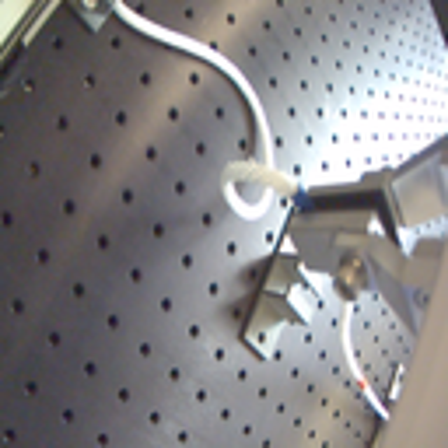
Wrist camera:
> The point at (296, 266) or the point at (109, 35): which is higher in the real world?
The point at (296, 266).
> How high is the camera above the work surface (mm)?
203 millimeters.
